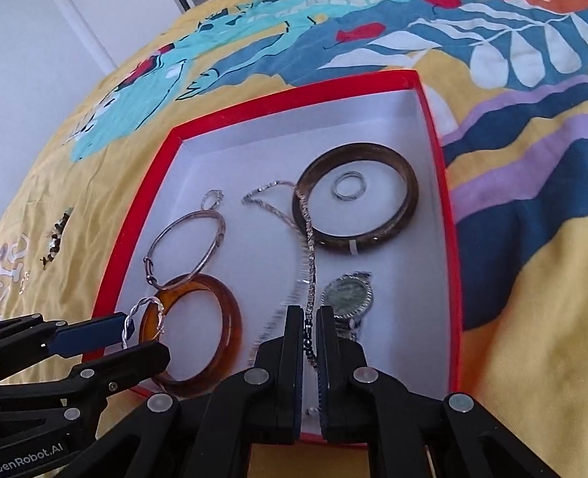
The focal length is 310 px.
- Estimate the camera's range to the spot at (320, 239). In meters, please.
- 0.168 meters
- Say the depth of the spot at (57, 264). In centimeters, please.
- 29.4 centimeters
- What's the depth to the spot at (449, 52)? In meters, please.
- 0.206 meters
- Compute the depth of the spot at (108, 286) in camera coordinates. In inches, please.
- 7.2 inches
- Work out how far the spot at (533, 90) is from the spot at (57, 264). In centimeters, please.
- 50.3 centimeters
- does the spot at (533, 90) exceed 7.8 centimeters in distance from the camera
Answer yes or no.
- yes
